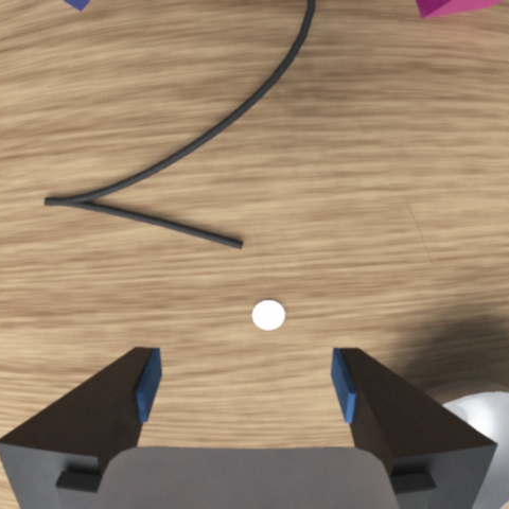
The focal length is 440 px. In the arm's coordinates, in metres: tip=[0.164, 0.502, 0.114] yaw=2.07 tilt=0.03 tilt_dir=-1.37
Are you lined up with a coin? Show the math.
Coin: pixel (268, 314)
Spot straight below the gripper: (251, 276)
Error right in the image: about 0.011 m
Error up in the image: about -0.024 m
Image right, in the arm's axes = (cos(yaw), sin(yaw)) = (cos(2.07), sin(2.07)) = (-0.479, 0.878)
Image up, in the arm's axes = (-sin(yaw), cos(yaw)) = (-0.878, -0.479)
Move = error right * image right + error up * image up = 0.011 * (-0.479, 0.878) + (-0.024) * (-0.878, -0.479) = (0.016, 0.021) m
Target = tip + move = (0.164, 0.502) + (0.016, 0.021) = (0.180, 0.523) m
Length of the move = sqrt(0.016^2 + 0.021^2) = 0.026 m
Lined up (within 0.02 m)? 0.026 >= 0.02, so no
